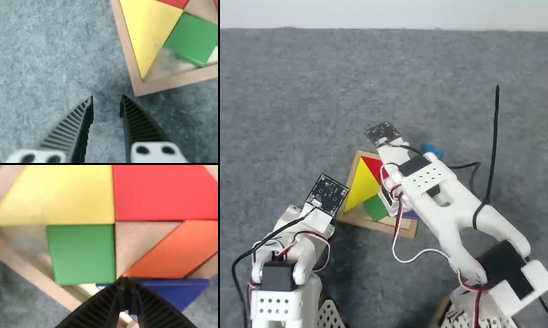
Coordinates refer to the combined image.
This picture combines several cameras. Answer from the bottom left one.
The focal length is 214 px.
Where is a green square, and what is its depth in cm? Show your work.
Pixel: (81, 253)
Edge pixels: (50, 255), (115, 254)
Size in pixels = sqrt((115 - 50)^2 + (255 - 254)^2) = 65 px
Actual size: about 3.6 cm
Depth = focal length * actual size / size in pixels = 214 * 3.6 / 65 = 11.9 cm
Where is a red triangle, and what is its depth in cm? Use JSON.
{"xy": [165, 180], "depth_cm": 10.5}
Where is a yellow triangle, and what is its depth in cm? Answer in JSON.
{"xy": [71, 190], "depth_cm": 10.8}
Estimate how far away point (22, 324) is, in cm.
14.9
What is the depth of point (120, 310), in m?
0.113
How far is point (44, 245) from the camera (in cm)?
12.6
